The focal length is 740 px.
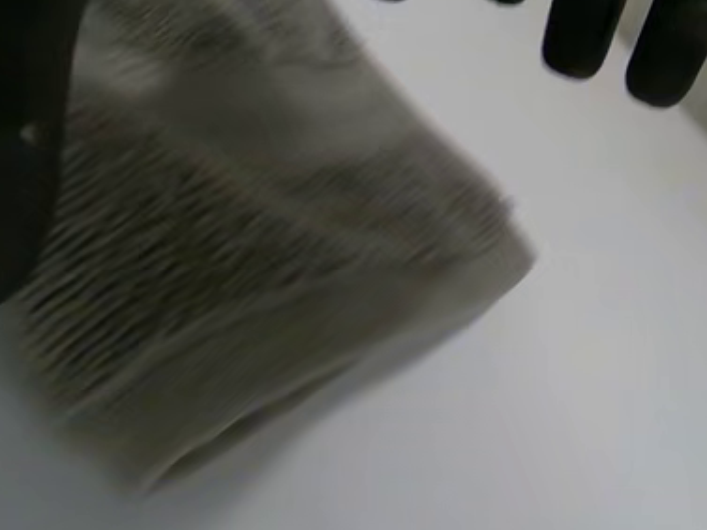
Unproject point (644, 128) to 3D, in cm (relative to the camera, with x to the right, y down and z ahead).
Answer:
(20.1, -9.5, 50.2)

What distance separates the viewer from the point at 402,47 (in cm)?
34.2

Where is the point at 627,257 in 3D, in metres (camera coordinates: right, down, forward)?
(0.138, -0.004, 0.369)

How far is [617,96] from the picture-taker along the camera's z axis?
50.1cm

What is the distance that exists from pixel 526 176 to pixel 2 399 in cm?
25.9

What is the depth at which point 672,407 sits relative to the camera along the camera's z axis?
0.313m

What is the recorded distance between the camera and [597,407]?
0.909 ft

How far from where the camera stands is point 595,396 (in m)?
0.280

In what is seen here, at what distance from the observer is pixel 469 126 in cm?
34.0

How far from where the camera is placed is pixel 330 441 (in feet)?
0.632

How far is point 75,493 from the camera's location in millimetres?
149

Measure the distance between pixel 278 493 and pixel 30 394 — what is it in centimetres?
6.0

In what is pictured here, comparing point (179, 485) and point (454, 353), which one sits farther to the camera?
point (454, 353)

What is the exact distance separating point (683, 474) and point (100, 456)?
23.1cm

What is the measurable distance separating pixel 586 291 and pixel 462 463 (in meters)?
0.132

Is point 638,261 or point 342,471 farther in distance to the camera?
point 638,261

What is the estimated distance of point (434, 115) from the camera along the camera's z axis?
326mm

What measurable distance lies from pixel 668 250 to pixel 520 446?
0.221 m

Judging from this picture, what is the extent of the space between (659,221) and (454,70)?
159 millimetres

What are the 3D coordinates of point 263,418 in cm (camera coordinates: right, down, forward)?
(-2.2, 3.8, 18.4)

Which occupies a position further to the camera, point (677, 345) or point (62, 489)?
point (677, 345)

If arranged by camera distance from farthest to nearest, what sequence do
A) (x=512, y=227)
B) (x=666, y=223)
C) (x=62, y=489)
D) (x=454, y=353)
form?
1. (x=666, y=223)
2. (x=512, y=227)
3. (x=454, y=353)
4. (x=62, y=489)

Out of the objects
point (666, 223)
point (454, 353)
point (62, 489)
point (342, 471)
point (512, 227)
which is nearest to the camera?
point (62, 489)
